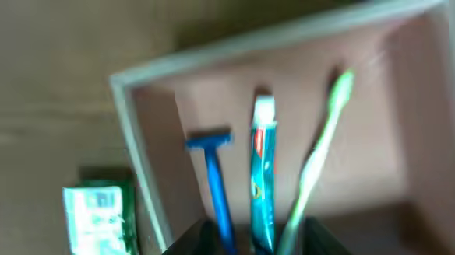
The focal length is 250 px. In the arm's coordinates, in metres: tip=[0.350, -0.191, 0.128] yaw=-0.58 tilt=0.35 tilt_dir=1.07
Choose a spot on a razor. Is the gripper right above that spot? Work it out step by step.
Razor: pixel (214, 183)
Spot straight below the gripper: (253, 162)
Gap right in the picture ≈ -0.035 m
Gap up in the picture ≈ -0.018 m
Picture right, in the arm's axes = (cos(yaw), sin(yaw)) = (cos(-0.58), sin(-0.58)) = (0.836, -0.548)
Picture up, in the arm's axes = (-sin(yaw), cos(yaw)) = (0.548, 0.836)
Move = gap right × picture right + gap up × picture up = -0.035 × (0.836, -0.548) + (-0.018) × (0.548, 0.836) = (-0.039, 0.004) m
Target = tip + move = (0.350, -0.191) + (-0.039, 0.004) = (0.311, -0.187) m
Distance to move = √((-0.039)² + 0.004²) = 0.039 m
Lined up (within 0.02 m)? 0.039 ≥ 0.02, so no
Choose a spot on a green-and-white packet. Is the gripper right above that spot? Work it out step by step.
Green-and-white packet: pixel (99, 228)
Spot straight below the gripper: (253, 162)
Gap right in the picture ≈ -0.136 m
Gap up in the picture ≈ -0.058 m
Picture right, in the arm's axes = (cos(yaw), sin(yaw)) = (cos(-0.58), sin(-0.58)) = (0.836, -0.548)
Picture up, in the arm's axes = (-sin(yaw), cos(yaw)) = (0.548, 0.836)
Move = gap right × picture right + gap up × picture up = -0.136 × (0.836, -0.548) + (-0.058) × (0.548, 0.836) = (-0.145, 0.026) m
Target = tip + move = (0.350, -0.191) + (-0.145, 0.026) = (0.205, -0.165) m
Distance to move = √((-0.145)² + 0.026²) = 0.147 m
Lined up (within 0.02 m)? 0.147 ≥ 0.02, so no
